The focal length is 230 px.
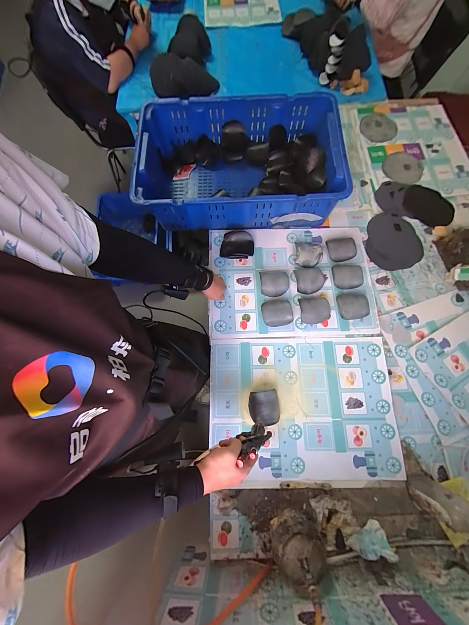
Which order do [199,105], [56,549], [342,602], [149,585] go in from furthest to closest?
1. [199,105]
2. [149,585]
3. [342,602]
4. [56,549]

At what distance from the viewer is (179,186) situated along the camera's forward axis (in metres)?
0.914

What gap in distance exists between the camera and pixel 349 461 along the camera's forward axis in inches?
25.03

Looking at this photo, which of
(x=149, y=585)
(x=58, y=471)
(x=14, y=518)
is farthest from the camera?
(x=149, y=585)

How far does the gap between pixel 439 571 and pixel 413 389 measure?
414 millimetres

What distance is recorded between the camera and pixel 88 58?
104.1 cm

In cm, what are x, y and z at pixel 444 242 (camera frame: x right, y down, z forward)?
(75.9, -25.1, 81.8)

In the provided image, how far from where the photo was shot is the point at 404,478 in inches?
24.57

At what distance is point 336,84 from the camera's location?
106.0cm

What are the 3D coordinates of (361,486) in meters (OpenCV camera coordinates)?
(0.348, 0.477, 0.621)

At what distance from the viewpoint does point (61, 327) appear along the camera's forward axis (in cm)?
24.0

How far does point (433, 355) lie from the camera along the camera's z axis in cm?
71.0

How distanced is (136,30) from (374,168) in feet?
4.763

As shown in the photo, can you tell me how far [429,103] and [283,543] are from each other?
70.98 inches

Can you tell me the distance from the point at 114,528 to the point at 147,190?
0.841 metres

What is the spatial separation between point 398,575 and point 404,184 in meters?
1.225

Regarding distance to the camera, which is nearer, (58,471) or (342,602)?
(58,471)

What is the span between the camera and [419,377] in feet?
2.264

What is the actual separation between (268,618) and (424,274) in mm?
1021

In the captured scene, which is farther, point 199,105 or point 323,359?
point 199,105

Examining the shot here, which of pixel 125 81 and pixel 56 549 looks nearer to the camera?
pixel 56 549

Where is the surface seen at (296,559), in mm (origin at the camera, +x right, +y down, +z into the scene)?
(130, 519, 475)

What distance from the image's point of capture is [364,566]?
1.828 ft
